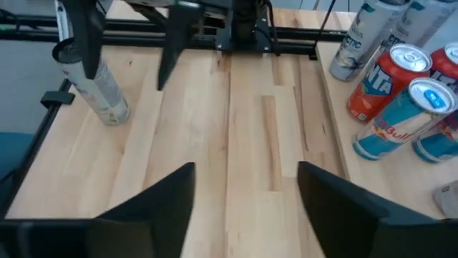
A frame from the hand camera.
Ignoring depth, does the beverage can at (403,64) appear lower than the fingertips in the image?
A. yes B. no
B
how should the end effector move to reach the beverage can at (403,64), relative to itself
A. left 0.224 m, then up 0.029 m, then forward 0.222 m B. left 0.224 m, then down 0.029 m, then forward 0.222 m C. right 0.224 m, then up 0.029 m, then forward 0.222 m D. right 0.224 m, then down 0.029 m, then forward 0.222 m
C
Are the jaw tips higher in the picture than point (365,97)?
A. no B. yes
A
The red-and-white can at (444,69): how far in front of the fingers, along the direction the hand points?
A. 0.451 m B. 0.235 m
B
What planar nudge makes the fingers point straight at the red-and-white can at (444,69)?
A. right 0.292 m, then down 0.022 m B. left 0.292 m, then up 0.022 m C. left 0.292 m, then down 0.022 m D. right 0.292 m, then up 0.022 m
D
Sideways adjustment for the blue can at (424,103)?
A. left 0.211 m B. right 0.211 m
B
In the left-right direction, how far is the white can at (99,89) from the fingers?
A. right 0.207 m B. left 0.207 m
B
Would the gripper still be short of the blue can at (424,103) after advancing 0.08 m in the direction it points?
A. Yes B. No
A
